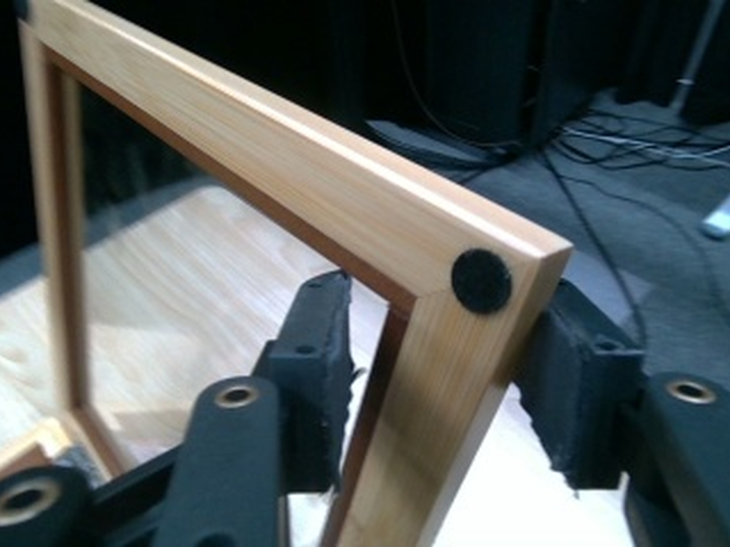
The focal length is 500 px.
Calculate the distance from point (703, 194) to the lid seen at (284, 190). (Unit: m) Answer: 1.71 m
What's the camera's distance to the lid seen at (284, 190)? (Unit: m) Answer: 0.09 m
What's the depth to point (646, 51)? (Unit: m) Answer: 1.70 m
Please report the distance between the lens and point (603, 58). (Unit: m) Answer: 1.69 m
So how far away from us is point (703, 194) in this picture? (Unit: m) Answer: 1.43 m
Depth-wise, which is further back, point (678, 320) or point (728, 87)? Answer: Point (728, 87)
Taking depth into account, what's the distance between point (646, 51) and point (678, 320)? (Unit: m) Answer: 1.09 m
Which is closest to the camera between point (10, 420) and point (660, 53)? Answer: Point (10, 420)
